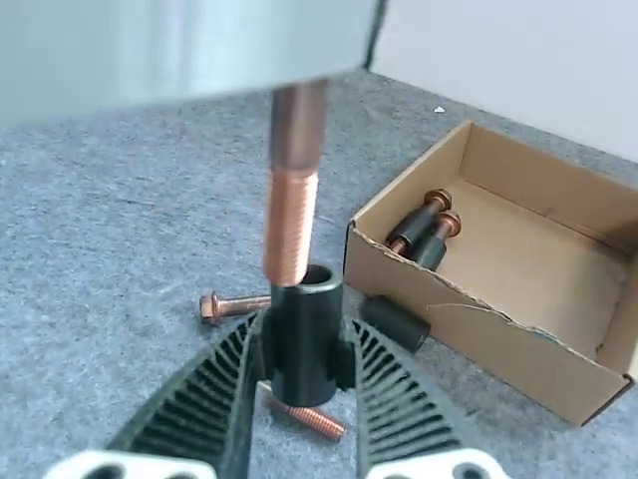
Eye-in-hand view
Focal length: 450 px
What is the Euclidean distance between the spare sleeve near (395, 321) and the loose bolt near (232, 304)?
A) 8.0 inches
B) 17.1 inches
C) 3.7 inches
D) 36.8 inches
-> C
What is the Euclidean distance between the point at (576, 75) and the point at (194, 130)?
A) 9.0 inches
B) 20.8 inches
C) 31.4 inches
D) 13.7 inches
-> D
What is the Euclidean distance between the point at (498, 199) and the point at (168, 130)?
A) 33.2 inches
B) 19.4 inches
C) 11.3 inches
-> C
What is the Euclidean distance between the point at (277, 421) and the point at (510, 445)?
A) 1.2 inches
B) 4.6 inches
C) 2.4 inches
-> B
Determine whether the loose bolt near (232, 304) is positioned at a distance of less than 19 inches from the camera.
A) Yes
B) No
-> A
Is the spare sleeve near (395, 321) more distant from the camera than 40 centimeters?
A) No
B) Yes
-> A
